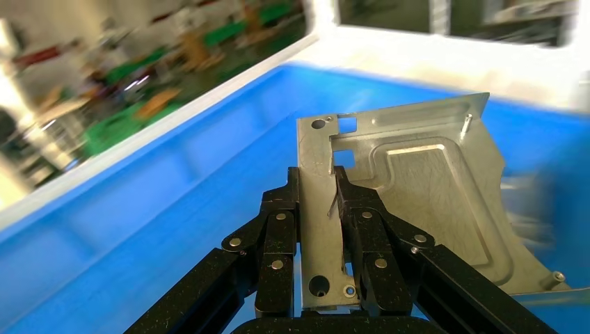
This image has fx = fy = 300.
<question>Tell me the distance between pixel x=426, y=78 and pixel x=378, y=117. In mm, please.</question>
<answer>approx. 375 millimetres</answer>
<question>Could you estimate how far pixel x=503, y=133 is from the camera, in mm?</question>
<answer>approx. 293 millimetres</answer>
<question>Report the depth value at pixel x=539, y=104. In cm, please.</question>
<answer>approx. 40.6 centimetres</answer>
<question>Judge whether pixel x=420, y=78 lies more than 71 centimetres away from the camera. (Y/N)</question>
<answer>N</answer>
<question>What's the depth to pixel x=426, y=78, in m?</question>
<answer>approx. 0.502 metres</answer>
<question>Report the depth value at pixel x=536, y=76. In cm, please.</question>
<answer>approx. 44.0 centimetres</answer>
